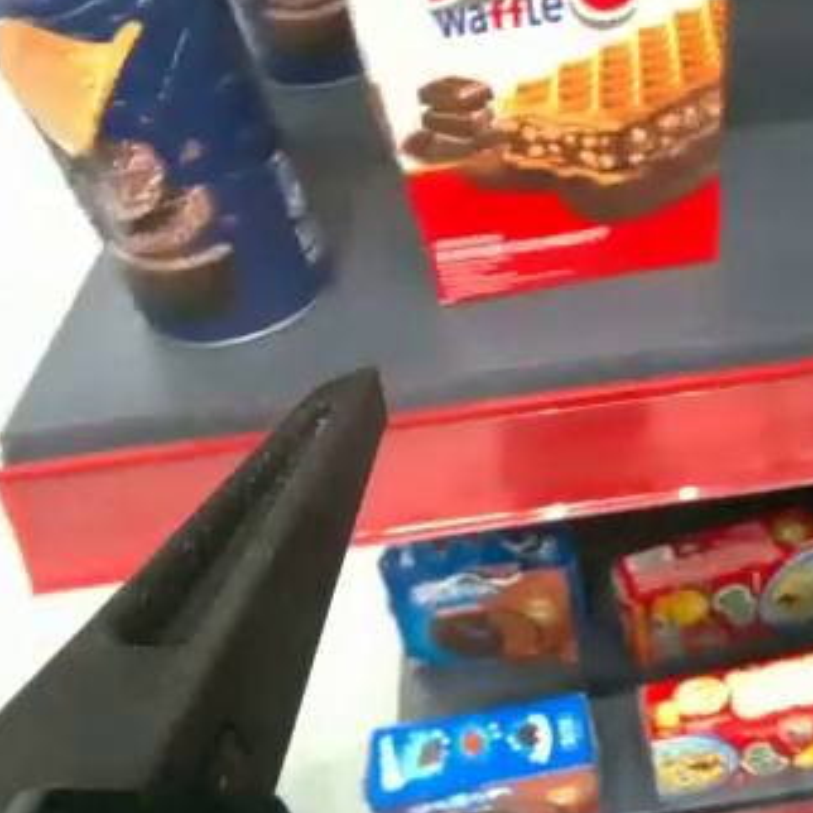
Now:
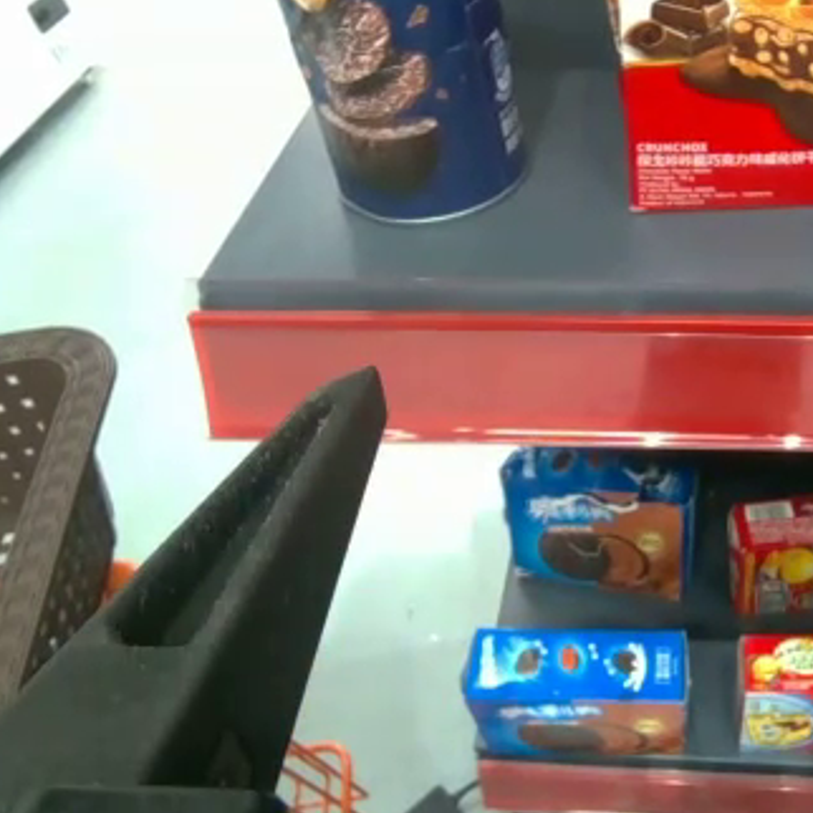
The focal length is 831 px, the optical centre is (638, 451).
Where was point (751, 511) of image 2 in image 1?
[632, 561]
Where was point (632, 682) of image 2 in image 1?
[538, 755]
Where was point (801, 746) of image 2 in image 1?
[718, 784]
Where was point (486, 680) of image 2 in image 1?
[389, 782]
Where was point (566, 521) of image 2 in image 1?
[453, 602]
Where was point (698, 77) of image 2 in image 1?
[478, 175]
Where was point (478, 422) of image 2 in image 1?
hidden
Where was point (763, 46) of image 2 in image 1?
[533, 141]
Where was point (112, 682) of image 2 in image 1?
on the gripper
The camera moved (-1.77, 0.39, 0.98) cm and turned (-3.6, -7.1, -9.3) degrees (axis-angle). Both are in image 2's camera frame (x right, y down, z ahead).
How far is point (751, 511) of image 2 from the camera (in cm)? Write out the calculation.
Same point in image 1: (632, 561)
Lens distortion: small
Without the rotation = (632, 561) rotated by (3.6, 7.1, 9.3) degrees = (721, 515)
Parallax in x = 721 − 751 = -30 px
Pixels from centre = 721 − 638 = 83 px
Depth = (focal length × move right − pixels from centre × move ahead) / parallax = (831 × (-1.77) − 83 × 0.98) / (-30) = (-1470.87 − 81.34) / (-30) = -1552.21 / (-30) = 51.7 cm
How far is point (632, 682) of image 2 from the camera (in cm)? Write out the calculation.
Same point in image 1: (538, 755)
Lens distortion: small
Without the rotation = (538, 755) rotated by (3.6, 7.1, 9.3) degrees = (600, 683)
Parallax in x = 600 − 632 = -32 px
Pixels from centre = 600 − 638 = -38 px
Depth = (focal length × move right − pixels from centre × move ahead) / parallax = (831 × (-1.77) − (-38) × 0.98) / (-32) = (-1470.87 − (-37.24)) / (-32) = -1433.63 / (-32) = 44.8 cm
